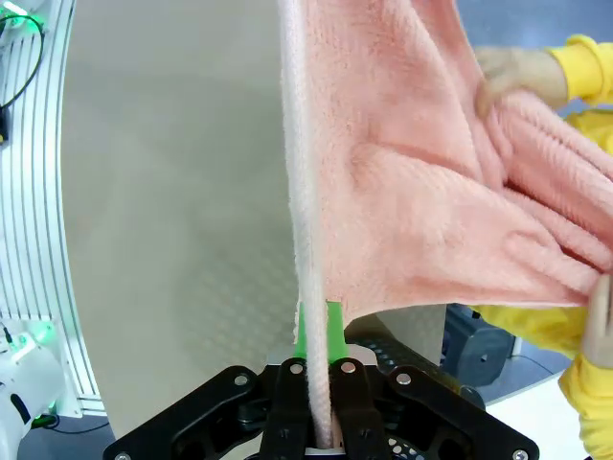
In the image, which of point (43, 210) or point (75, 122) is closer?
point (75, 122)

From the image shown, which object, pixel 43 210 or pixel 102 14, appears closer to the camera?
pixel 102 14

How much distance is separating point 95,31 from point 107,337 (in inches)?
18.31

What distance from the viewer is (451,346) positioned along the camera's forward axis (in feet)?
3.982

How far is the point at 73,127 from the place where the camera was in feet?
1.310

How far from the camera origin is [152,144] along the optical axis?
16.86 inches

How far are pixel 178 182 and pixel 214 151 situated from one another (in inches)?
2.50

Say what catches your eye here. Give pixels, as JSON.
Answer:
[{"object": "towel", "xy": [412, 192]}]

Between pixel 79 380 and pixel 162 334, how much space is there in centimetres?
34.3

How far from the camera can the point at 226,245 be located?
470mm

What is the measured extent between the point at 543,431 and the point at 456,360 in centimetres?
49.3

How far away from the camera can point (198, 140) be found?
17.32 inches

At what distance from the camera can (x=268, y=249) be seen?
1.578 feet

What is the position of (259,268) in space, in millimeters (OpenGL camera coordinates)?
(-68, -45, -483)

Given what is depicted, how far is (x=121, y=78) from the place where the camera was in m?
0.403

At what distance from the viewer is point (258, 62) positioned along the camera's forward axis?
1.435 feet

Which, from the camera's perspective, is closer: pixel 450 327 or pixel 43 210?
pixel 43 210

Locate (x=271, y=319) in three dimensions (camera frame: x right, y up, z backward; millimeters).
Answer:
(-53, -121, -498)
